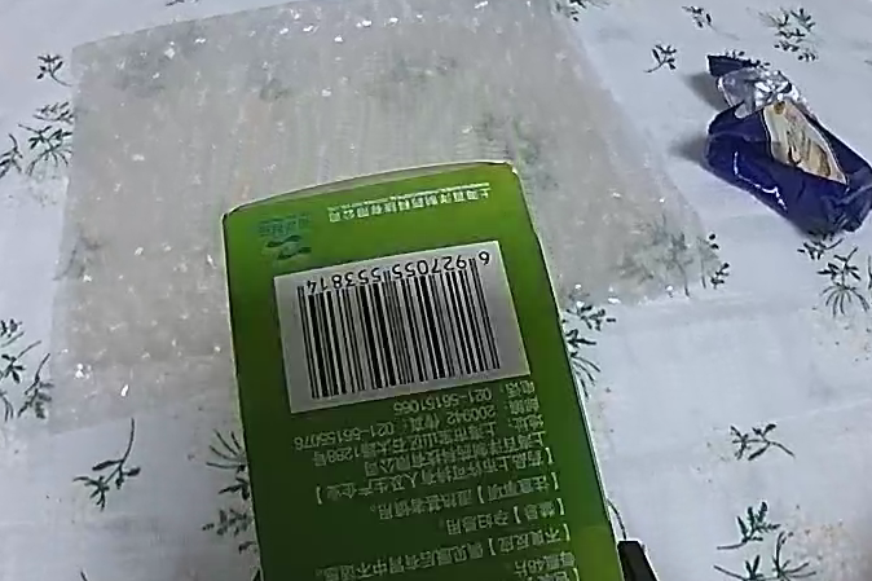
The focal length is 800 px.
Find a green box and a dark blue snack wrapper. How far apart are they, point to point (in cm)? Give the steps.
Green box: at (431, 514), depth ≈ 10.2 cm
Dark blue snack wrapper: at (740, 146), depth ≈ 29.2 cm
Difference in the image plane ≈ 16.1 cm
Depth difference = 29.2 − 10.2 = 19.0 cm
Total distance = √(difference in the image plane² + depth difference²) = √(16.1² + 19.0²) = 24.9 cm
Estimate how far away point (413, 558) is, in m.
0.100
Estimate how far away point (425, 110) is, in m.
0.312
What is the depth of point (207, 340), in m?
0.258
